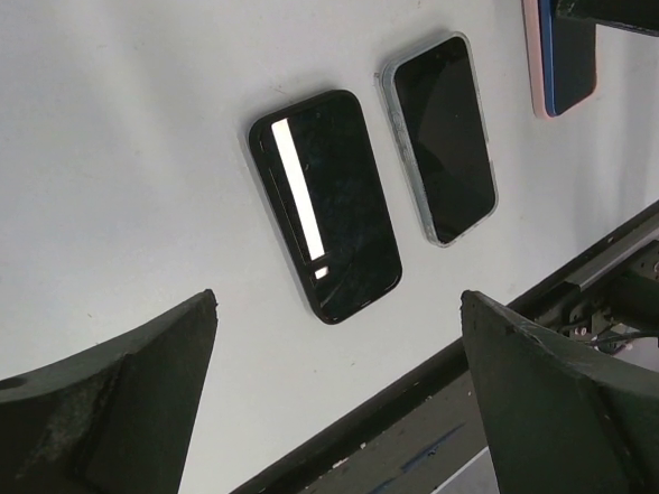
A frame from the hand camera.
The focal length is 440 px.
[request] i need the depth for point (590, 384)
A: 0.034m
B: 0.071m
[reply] B
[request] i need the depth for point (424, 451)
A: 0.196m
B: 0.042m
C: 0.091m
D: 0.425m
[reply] D
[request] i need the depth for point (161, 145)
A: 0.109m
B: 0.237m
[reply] B
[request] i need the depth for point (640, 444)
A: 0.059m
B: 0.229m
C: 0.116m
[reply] A
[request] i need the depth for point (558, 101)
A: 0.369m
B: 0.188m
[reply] A
